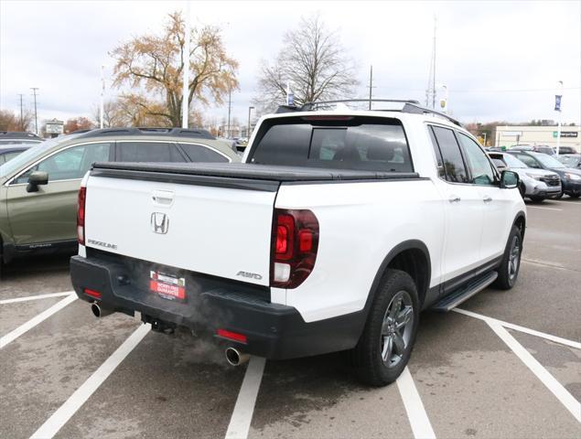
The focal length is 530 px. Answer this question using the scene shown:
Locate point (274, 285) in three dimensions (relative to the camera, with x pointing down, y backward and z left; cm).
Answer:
(36, -286, 8)

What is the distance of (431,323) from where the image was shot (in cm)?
518

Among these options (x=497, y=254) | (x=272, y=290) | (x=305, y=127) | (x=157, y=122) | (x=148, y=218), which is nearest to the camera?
(x=272, y=290)

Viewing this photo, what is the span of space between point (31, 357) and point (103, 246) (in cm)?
118

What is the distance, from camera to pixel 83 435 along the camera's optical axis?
3.03 meters

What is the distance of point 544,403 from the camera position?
351 centimetres

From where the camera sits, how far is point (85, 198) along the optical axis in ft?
12.9

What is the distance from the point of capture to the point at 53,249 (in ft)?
21.4

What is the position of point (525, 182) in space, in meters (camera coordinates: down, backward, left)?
(-1.24, -17.64, -7.88)

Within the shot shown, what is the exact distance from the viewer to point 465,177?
4.93 meters

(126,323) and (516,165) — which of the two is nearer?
(126,323)

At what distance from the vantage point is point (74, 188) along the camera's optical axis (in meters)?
6.61

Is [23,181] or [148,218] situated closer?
[148,218]

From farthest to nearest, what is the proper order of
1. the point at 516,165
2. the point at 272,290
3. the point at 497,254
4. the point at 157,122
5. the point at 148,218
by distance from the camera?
the point at 157,122 → the point at 516,165 → the point at 497,254 → the point at 148,218 → the point at 272,290

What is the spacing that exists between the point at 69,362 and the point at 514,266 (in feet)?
16.9

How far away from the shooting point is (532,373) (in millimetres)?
4012

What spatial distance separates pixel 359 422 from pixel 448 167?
7.88 ft

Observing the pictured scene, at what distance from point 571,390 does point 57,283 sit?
546cm

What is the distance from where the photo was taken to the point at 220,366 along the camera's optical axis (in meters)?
4.05

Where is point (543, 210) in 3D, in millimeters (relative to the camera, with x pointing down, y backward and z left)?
(-261, -15805, -7586)

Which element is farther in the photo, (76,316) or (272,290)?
(76,316)

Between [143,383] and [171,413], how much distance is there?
0.52 meters

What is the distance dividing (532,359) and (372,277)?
1.94 m
